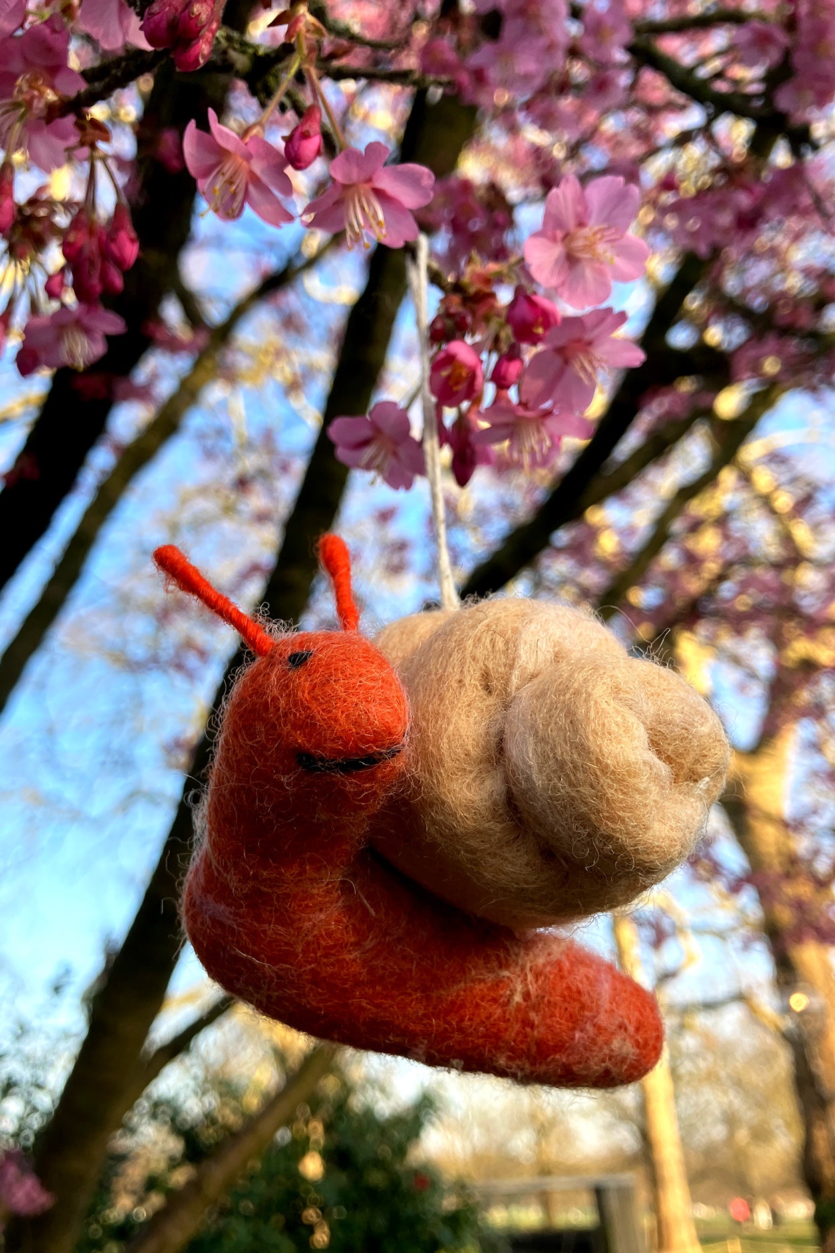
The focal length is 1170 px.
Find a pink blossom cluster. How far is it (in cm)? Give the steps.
Pixel: (518, 346)
Opposite edges: (396, 486), (636, 190)
Apparent span = √((636 - 396)² + (486 - 190)²) = 381 px
True span ≈ 7.5 cm
Distance from the camera = focal length × true span / apparent span = 1170 × 7.5 / 381 = 23.0 cm
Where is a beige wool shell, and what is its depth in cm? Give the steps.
Pixel: (542, 763)
Opposite edges: (377, 643), (687, 853)
Apparent span = √((687 - 377)² + (853 - 643)²) = 374 px
True span ≈ 5.4 cm
Distance from the camera = focal length × true span / apparent span = 1170 × 5.4 / 374 = 16.9 cm
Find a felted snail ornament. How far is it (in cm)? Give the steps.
Pixel: (461, 806)
Opposite edges: (216, 756), (651, 881)
Apparent span = √((651 - 216)² + (881 - 756)²) = 453 px
True span ≈ 6.7 cm
Distance from the camera = focal length × true span / apparent span = 1170 × 6.7 / 453 = 17.3 cm
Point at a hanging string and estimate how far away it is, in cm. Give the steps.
Pixel: (428, 420)
Opposite edges: (421, 232), (447, 608)
Apparent span = √((447 - 421)² + (608 - 232)²) = 377 px
True span ≈ 7.3 cm
Distance from the camera = focal length × true span / apparent span = 1170 × 7.3 / 377 = 22.7 cm
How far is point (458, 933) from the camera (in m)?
0.190
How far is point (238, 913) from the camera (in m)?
0.177
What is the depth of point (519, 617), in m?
0.181
